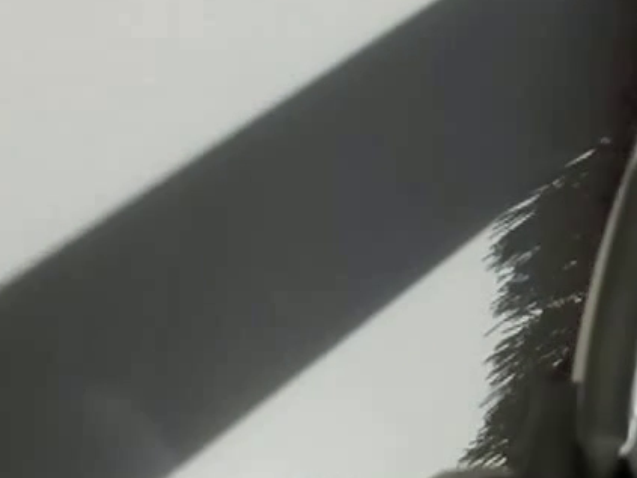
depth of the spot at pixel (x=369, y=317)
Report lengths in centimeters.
43.0 centimeters
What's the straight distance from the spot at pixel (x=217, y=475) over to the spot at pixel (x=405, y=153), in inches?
5.5 inches
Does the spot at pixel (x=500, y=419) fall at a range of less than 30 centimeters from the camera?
no
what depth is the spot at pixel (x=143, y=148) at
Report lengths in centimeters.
33.8 centimeters
